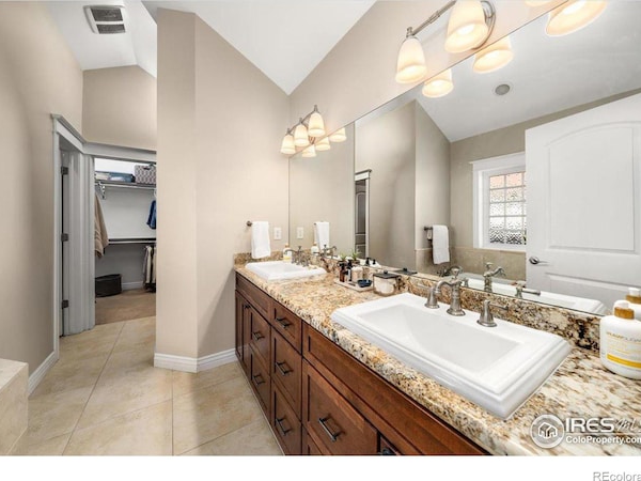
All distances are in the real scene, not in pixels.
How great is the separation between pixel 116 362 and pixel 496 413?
2.71m

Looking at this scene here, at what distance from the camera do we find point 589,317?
0.73 metres

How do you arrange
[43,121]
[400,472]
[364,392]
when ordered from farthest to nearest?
[43,121] → [364,392] → [400,472]

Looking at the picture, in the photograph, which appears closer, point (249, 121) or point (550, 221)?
point (550, 221)

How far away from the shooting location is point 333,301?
116 centimetres

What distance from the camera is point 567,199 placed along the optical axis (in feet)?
2.66

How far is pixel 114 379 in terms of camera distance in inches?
74.2

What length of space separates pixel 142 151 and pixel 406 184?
3.19 m

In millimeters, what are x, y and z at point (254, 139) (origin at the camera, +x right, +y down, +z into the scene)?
(-591, -907, 2264)

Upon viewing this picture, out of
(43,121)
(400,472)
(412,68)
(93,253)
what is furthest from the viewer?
(93,253)

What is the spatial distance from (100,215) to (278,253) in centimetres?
242

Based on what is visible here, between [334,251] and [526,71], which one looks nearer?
[526,71]

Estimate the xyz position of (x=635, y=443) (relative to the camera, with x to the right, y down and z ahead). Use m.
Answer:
(0.53, 0.34, 0.43)

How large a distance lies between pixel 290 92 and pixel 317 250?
5.14 feet

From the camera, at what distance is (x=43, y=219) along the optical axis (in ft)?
6.34

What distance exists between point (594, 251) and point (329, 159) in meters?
1.62

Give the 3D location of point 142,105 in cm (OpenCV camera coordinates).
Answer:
(-215, -163, 304)

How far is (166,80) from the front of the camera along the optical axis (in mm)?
1953

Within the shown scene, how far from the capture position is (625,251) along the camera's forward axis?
729 mm

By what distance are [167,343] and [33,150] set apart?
171 cm

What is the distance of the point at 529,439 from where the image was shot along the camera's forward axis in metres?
0.42

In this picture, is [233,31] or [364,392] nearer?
[364,392]

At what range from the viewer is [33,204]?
1.81 metres
